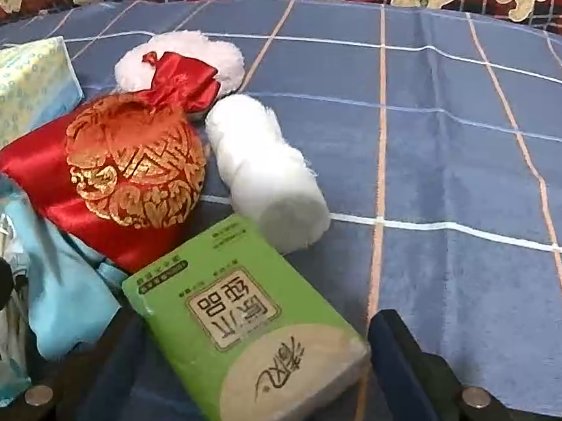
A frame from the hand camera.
**Question:** How far does the green tissue pack lie from the point of view of this shot? No need to be exact. Tell me briefly.
**Answer:** About 0.11 m from the camera.

**Question:** Planning a pinch grasp: is the green tissue pack narrower than the 0.09 m finger gap? Yes or no?
**Answer:** Yes

**Question:** Depth to the red pouch, please. No need to be exact. Tell me briefly.
**Answer:** Approximately 0.14 m.

